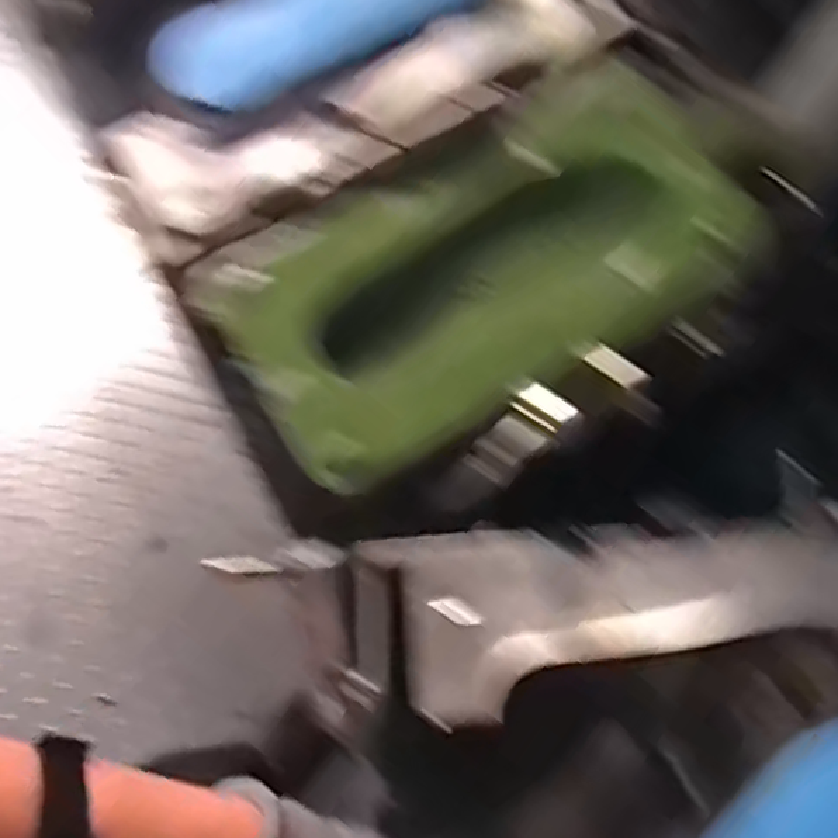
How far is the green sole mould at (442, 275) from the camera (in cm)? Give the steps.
Edge pixels: (253, 388), (699, 145)
True size ~ 34.7 cm
Apparent size = sqrt((699 - 253)**2 + (388 - 145)**2) = 508 px
Focal length ~ 860 px
Distance = focal length * true size / apparent size = 860 * 34.7 / 508 = 58.7 cm
